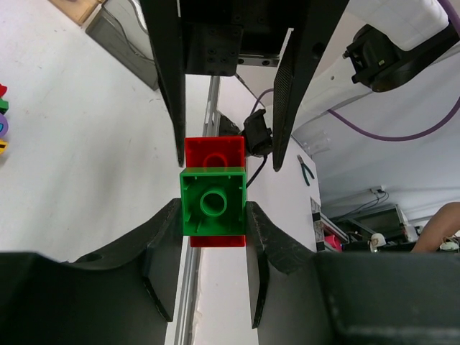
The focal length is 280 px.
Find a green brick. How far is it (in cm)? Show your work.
Position in the image: (213, 192)
Edge pixels: (182, 201), (245, 201)
Apparent size = 245 - 182 = 63 px
Real size ≈ 3.2 cm
Distance = focal length * real size / apparent size = 280 * 3.2 / 63 = 14.2 cm
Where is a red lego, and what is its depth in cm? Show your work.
Position in the image: (210, 151)
Edge pixels: (185, 153), (245, 151)
Apparent size = sqrt((245 - 185)^2 + (153 - 151)^2) = 60 px
Real size ≈ 3.2 cm
Distance = focal length * real size / apparent size = 280 * 3.2 / 60 = 14.9 cm
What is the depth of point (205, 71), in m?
0.218
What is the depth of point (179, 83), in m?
0.167
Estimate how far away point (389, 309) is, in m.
0.030
